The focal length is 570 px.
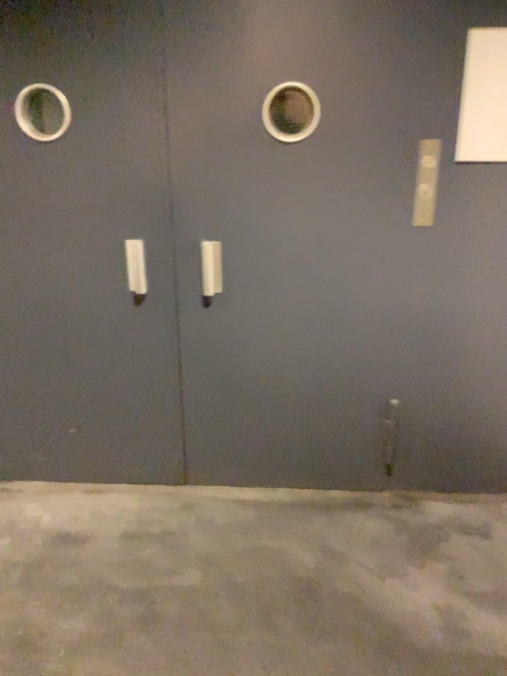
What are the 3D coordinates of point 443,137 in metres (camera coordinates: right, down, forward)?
(0.68, -0.68, 2.01)

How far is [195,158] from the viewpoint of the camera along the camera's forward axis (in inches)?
81.3

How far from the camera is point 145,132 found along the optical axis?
2041 mm

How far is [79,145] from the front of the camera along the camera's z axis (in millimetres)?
2070

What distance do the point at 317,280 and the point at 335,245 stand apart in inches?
5.9

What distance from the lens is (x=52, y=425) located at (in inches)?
97.9

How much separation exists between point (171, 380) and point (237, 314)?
409 millimetres

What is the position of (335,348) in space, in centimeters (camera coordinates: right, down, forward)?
(34, 7, 230)

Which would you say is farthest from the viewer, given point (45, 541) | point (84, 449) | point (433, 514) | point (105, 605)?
point (84, 449)

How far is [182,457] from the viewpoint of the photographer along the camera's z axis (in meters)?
2.51

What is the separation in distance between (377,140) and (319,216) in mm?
334

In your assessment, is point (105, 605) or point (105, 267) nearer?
point (105, 605)

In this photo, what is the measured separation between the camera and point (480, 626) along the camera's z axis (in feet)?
5.97

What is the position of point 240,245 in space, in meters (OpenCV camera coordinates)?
(-0.05, -0.33, 2.17)

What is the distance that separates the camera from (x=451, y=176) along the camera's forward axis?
6.73ft

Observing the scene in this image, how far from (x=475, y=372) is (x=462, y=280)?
1.31ft

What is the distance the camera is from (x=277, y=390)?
2.38 metres

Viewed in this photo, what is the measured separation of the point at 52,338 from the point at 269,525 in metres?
1.17

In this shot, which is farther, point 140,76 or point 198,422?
point 198,422

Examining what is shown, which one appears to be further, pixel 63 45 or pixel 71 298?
pixel 71 298

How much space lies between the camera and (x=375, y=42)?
190cm

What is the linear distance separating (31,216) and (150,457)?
1128mm

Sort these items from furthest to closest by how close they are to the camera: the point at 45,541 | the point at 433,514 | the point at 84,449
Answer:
the point at 84,449 > the point at 433,514 > the point at 45,541
